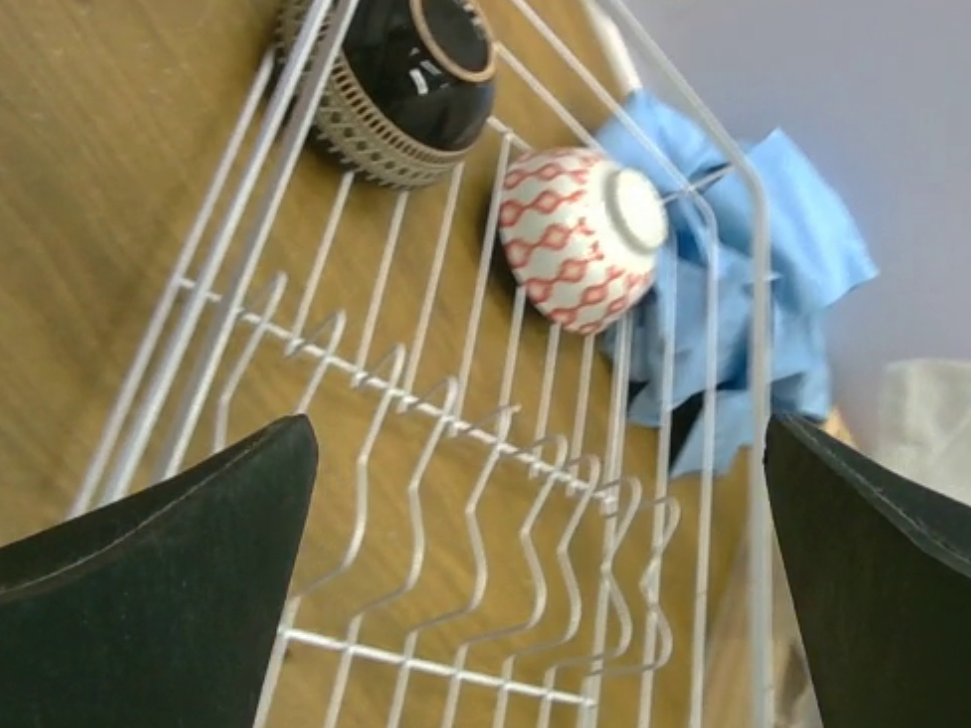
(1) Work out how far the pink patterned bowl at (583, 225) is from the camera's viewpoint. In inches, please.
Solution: ~16.9 inches
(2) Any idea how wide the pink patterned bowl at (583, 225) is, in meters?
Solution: ~0.095 meters
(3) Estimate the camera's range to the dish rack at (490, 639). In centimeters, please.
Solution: ~38.7 centimeters
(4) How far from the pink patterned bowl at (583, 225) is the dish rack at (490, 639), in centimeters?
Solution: ~22.0 centimeters
